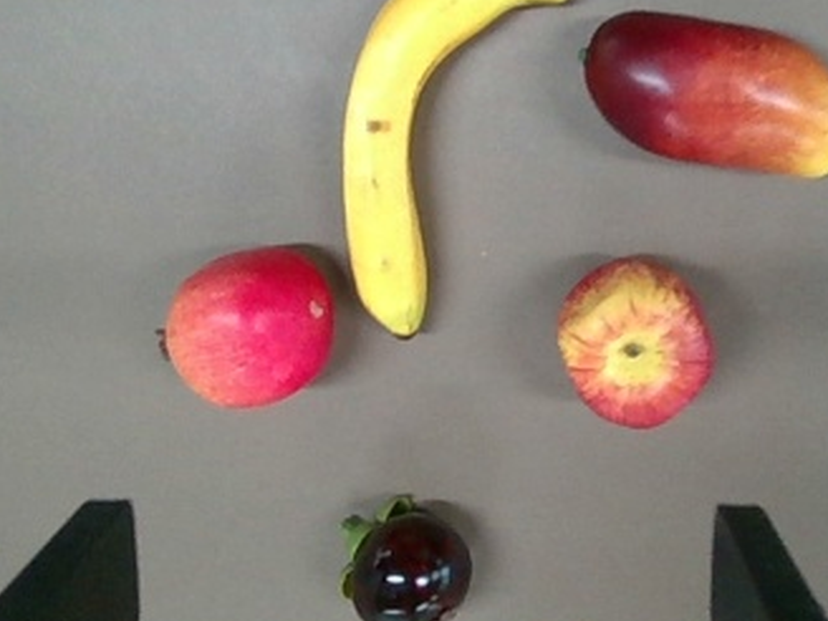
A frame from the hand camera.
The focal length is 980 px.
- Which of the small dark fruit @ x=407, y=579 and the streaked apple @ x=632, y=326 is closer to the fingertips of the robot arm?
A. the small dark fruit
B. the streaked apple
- B
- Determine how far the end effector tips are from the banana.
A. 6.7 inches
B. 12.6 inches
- B
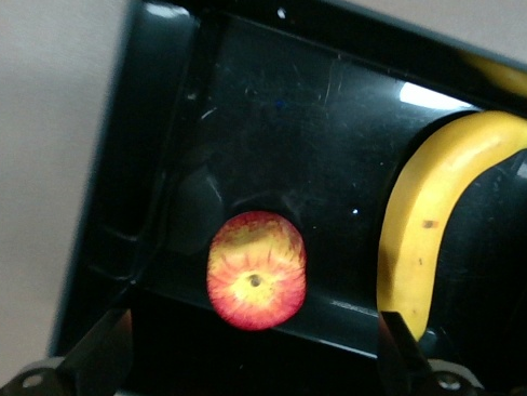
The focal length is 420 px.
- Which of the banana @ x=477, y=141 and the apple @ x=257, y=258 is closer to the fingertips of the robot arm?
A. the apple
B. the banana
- A
